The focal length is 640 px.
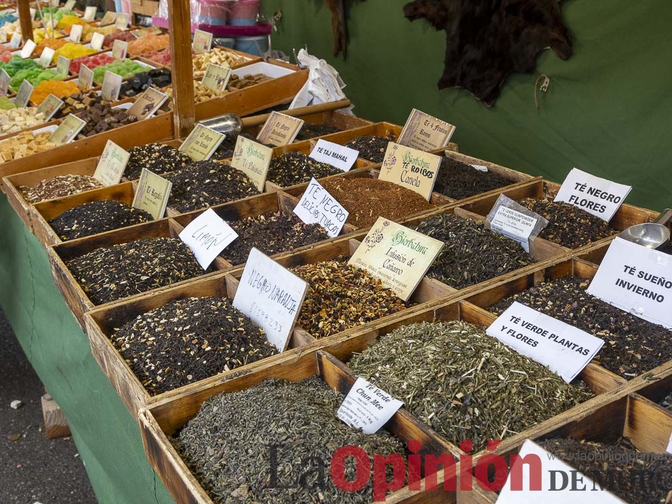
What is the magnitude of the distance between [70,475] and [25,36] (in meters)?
3.60

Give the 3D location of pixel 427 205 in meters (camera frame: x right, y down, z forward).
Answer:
(0.30, -0.16, 2.11)

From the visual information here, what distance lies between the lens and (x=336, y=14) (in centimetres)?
434

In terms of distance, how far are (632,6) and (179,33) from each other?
1.81 metres

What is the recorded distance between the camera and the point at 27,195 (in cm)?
239

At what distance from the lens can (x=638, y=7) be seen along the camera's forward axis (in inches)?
98.5

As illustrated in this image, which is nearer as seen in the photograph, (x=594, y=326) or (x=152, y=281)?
(x=594, y=326)

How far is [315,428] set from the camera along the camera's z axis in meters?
1.07

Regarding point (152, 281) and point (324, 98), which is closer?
point (152, 281)

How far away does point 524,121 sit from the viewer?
3.17m

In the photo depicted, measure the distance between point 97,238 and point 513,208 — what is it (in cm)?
124

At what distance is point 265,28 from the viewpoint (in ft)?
14.0

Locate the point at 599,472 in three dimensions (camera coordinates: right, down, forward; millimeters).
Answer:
(392, 327, 947)

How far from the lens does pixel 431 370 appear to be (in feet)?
3.87

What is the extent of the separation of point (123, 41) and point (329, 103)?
1.82 metres

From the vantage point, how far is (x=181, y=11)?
2544mm

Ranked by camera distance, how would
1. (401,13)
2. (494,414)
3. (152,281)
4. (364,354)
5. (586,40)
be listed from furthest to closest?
(401,13) → (586,40) → (152,281) → (364,354) → (494,414)

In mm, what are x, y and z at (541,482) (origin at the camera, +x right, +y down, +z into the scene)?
(276, 310, 858)

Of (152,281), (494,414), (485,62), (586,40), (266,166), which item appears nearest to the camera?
(494,414)

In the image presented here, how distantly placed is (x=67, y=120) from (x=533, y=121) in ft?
7.23

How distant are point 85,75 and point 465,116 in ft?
7.28

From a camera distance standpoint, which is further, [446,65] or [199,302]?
[446,65]

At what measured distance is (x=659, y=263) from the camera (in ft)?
4.46
